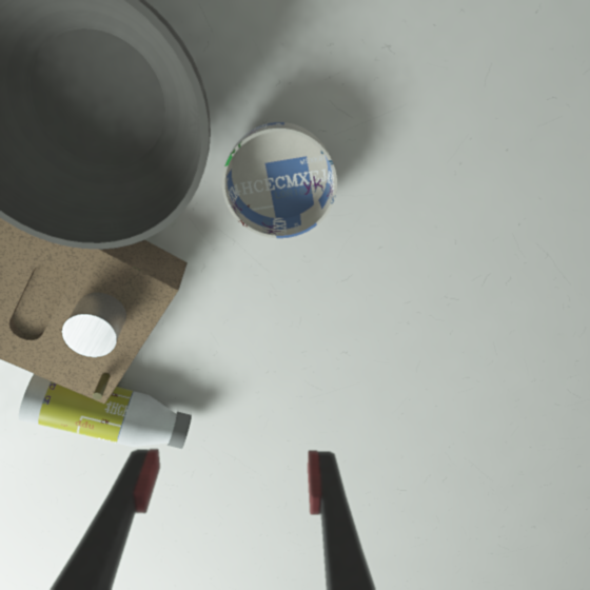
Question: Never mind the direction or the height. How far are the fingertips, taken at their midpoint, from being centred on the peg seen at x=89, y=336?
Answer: 16.5 centimeters.

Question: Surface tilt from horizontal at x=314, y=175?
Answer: 0 deg.

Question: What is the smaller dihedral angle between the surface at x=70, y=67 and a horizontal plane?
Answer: 0 deg.

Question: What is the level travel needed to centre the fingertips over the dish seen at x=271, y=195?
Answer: 2.8 centimeters.

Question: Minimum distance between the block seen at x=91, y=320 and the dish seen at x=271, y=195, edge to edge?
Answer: 6.3 centimeters.

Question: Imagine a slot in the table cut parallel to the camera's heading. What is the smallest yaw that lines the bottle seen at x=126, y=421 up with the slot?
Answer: 67 deg.

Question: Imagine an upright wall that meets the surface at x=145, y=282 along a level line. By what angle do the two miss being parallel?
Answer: 90 deg.

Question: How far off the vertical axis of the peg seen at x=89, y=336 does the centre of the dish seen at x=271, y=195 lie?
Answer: 15.5 centimeters.

